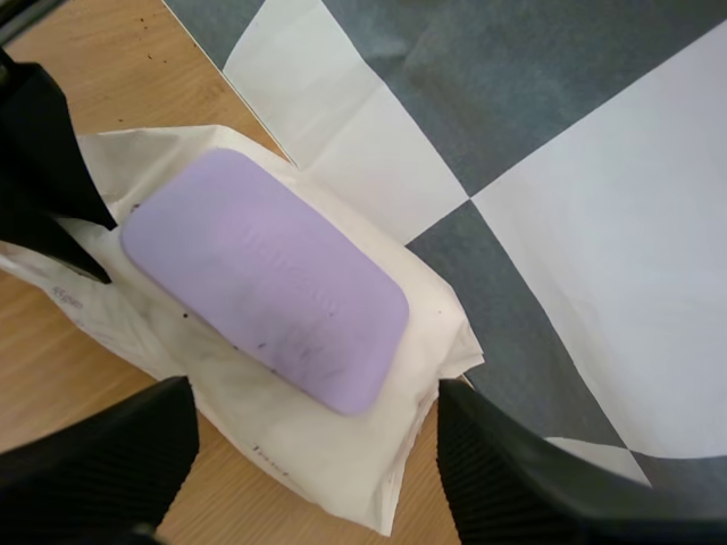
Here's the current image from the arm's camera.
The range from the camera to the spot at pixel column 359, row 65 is twenty-three centimetres.
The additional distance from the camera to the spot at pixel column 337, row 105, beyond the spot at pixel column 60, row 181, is eleven centimetres.
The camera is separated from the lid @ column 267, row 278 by seventeen centimetres.
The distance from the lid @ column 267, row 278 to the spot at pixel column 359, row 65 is fourteen centimetres.
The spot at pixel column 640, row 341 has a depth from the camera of twenty centimetres.
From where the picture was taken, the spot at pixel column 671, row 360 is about twenty centimetres away.
